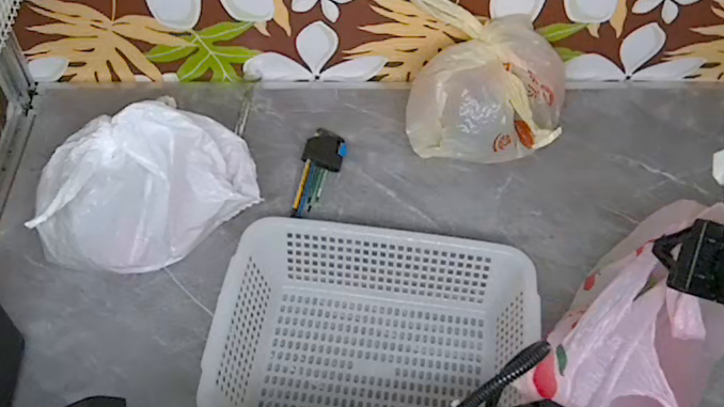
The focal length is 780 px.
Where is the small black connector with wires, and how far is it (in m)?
(323, 155), 1.124 m
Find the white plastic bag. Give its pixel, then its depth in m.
(182, 179), 0.966 m
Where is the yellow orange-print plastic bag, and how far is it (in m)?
(493, 96), 1.068 m
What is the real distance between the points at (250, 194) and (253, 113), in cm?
23.6
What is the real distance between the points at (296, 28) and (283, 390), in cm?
54.9
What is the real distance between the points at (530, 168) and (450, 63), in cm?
19.4
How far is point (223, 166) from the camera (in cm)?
100.4
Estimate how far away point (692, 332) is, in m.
0.719
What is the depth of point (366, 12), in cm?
115.5
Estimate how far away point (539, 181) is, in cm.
112.5
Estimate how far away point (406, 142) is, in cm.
113.2
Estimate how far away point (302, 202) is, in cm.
108.6
